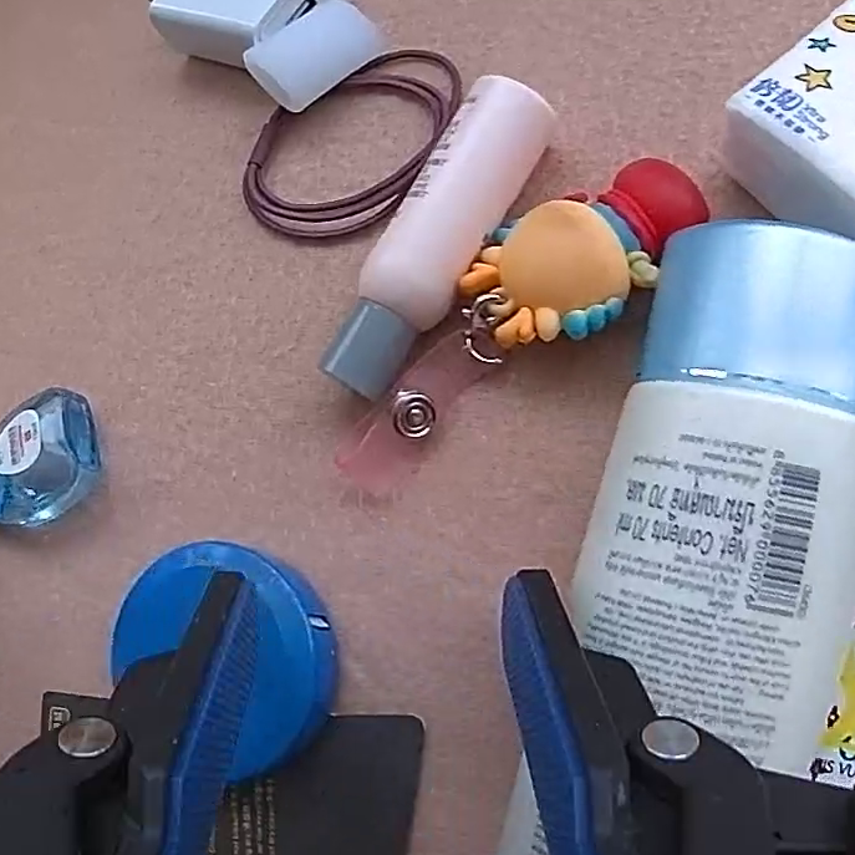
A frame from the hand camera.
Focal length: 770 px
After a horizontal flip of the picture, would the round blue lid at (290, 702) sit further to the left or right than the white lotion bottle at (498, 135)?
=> right
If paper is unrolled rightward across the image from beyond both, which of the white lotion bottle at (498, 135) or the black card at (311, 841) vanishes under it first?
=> the black card
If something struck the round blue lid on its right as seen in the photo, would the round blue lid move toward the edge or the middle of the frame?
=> the edge
